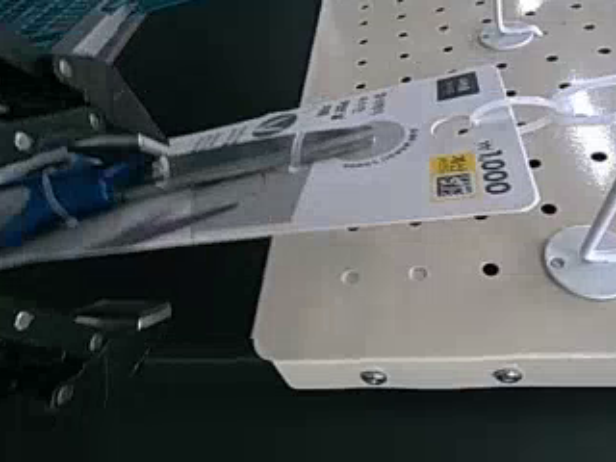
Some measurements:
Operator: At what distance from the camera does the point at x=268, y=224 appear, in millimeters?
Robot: Around 97 mm
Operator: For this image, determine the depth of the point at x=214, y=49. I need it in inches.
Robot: Around 15.3 in
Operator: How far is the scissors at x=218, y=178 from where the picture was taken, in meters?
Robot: Around 0.124 m
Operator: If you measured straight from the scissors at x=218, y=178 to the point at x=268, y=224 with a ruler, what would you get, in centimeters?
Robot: Around 3.4 cm
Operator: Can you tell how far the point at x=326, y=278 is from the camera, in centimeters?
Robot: Around 18.2 cm
